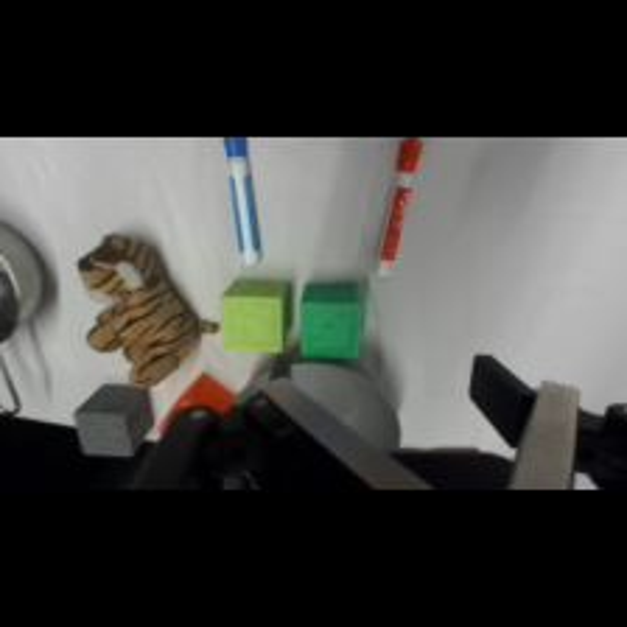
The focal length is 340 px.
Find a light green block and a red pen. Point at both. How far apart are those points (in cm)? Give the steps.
Light green block: at (256, 314), depth ≈ 30.2 cm
Red pen: at (410, 152), depth ≈ 28.1 cm
Offset across the image ≈ 18.8 cm
Depth offset = 30.2 - 28.1 = 2.1 cm
Total distance = √(offset across the image² + depth offset²) = √(18.8² + 2.1²) = 18.9 cm
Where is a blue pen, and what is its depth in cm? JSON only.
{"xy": [247, 228], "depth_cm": 30.7}
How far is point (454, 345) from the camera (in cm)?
36.1
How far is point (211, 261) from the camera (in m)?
0.339
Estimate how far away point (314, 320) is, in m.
0.298
